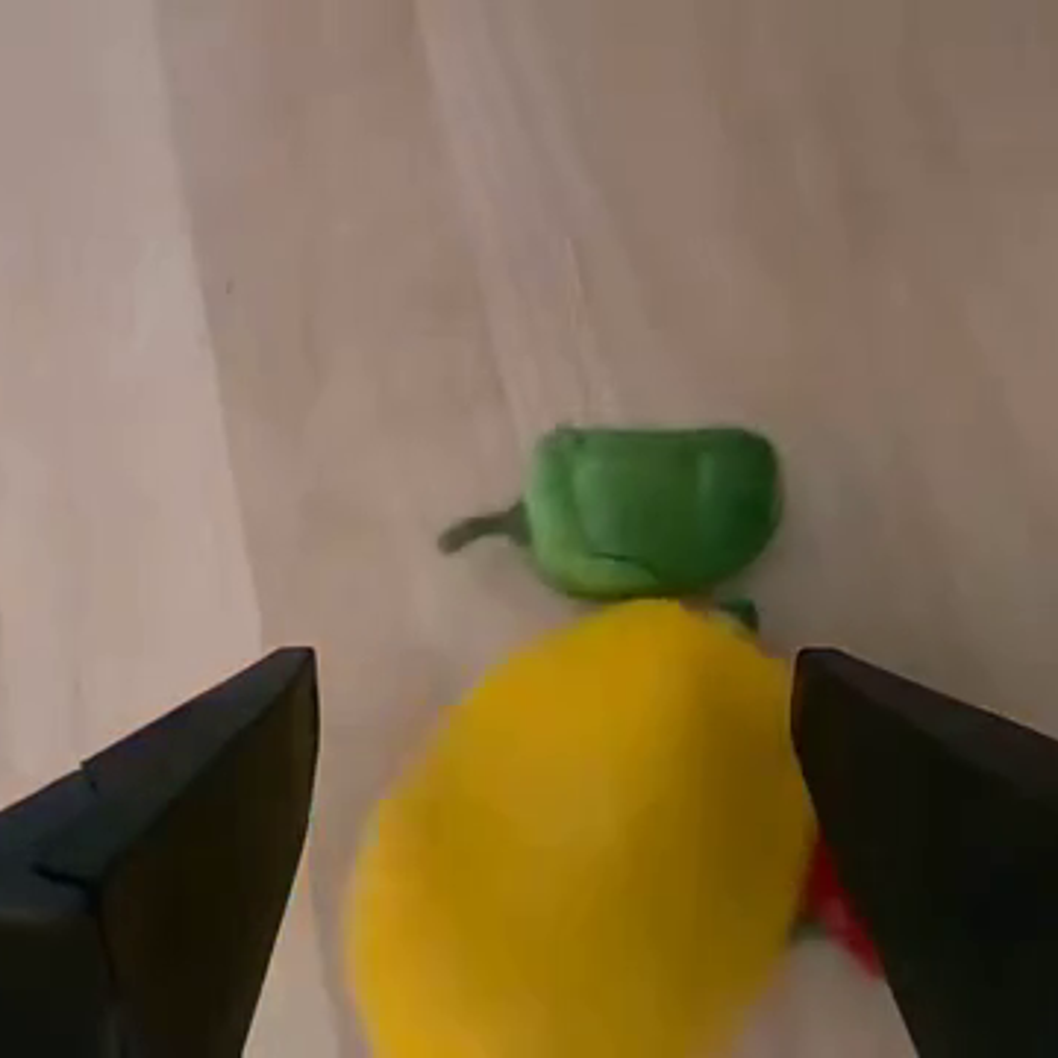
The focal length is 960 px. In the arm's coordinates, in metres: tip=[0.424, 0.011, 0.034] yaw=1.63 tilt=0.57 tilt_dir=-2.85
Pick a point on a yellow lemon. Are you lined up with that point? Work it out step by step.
Yellow lemon: pixel (574, 891)
Going straight down, the gripper lands at: (569, 706)
Offset right in the picture ≈ 0.000 m
Offset up in the picture ≈ -0.020 m
Picture right, in the arm's axes = (cos(yaw), sin(yaw)) = (cos(1.63), sin(1.63)) = (-0.059, 0.998)
Picture up, in the arm's axes = (-sin(yaw), cos(yaw)) = (-0.998, -0.059)
Move = offset right × picture right + offset up × picture up = 0.000 × (-0.059, 0.998) + (-0.020) × (-0.998, -0.059) = (0.020, 0.001) m
Target = tip + move = (0.424, 0.011) + (0.020, 0.001) = (0.444, 0.012) m
Distance to move = √(0.020² + 0.001²) = 0.02002 m
Lined up (within 0.02 m)? 0.02002 ≥ 0.02, so no
